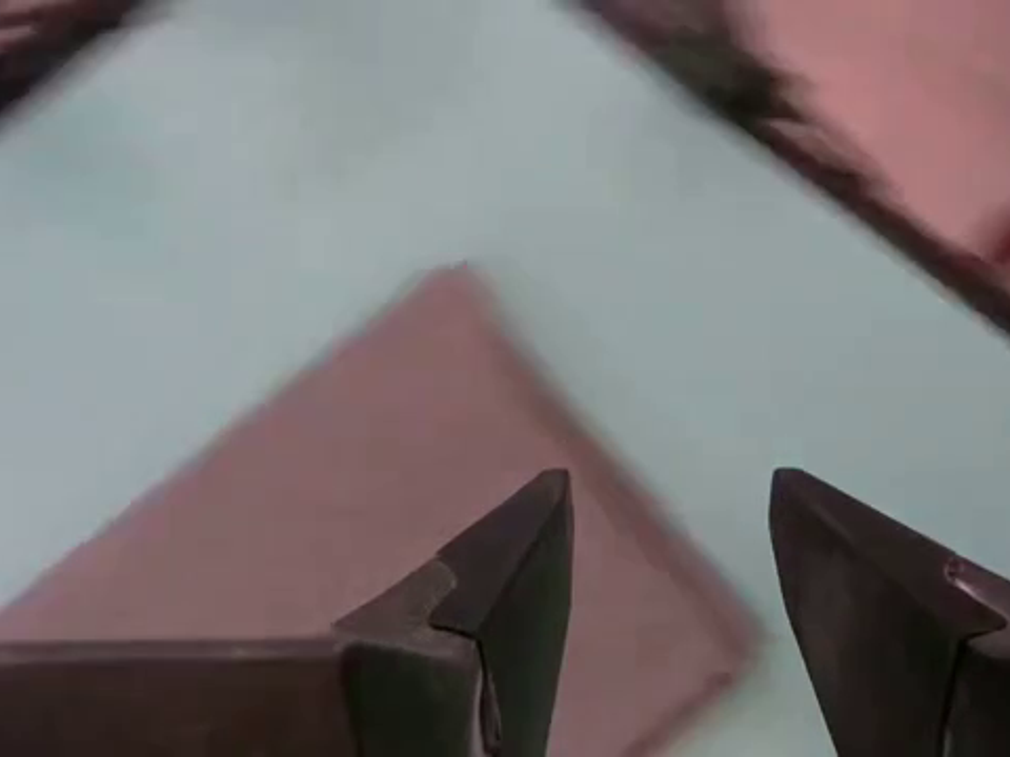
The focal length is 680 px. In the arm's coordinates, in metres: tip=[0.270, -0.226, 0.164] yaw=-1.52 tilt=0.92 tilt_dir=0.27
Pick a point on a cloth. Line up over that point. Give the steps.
Cloth: at (417, 427)
Going straight down, the gripper lands at: (756, 659)
Offset right in the picture ≈ -0.141 m
Offset up in the picture ≈ 0.104 m
Picture right, in the arm's axes = (cos(yaw), sin(yaw)) = (cos(-1.52), sin(-1.52)) = (0.051, -0.999)
Picture up, in the arm's axes = (-sin(yaw), cos(yaw)) = (0.999, 0.051)
Move = offset right × picture right + offset up × picture up = -0.141 × (0.051, -0.999) + 0.104 × (0.999, 0.051) = (0.097, 0.146) m
Target = tip + move = (0.270, -0.226) + (0.097, 0.146) = (0.367, -0.080) m
Length of the move = √(0.097² + 0.146²) = 0.175 m
Lined up to begin with (within 0.02 m)? 0.175 ≥ 0.02, so no
